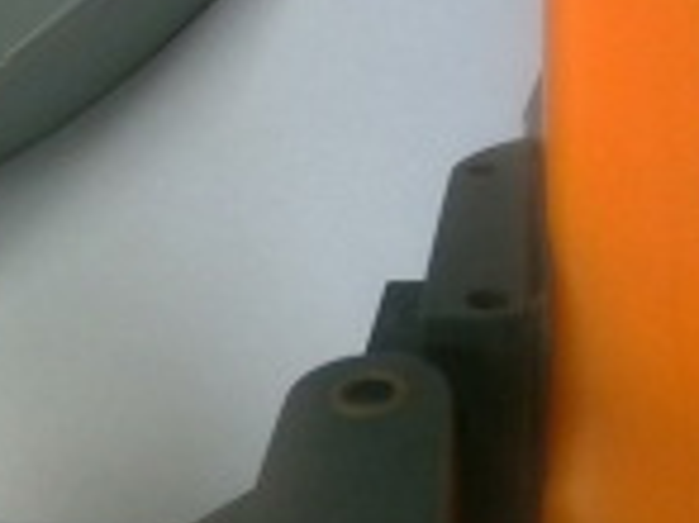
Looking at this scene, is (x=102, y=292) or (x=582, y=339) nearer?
(x=582, y=339)

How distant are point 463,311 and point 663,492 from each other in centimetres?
1.9

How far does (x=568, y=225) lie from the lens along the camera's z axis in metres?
0.09

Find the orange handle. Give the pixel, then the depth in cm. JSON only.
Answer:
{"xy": [644, 287], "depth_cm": 8.0}

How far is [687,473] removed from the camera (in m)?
0.07

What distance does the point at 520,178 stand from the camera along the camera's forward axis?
9.5 centimetres

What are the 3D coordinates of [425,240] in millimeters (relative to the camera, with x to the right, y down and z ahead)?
(14, -4, 186)

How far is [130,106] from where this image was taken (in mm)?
255

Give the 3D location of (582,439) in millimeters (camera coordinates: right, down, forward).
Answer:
(17, 13, 76)

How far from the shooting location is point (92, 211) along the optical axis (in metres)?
0.24

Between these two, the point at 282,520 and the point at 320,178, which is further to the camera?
the point at 320,178

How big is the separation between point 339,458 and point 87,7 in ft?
0.62

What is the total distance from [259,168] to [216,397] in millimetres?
50

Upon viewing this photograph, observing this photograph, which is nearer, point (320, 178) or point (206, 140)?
point (320, 178)

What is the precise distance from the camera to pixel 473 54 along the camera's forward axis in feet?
0.67

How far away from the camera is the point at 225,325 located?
203 mm

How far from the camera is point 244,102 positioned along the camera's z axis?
23.4 cm
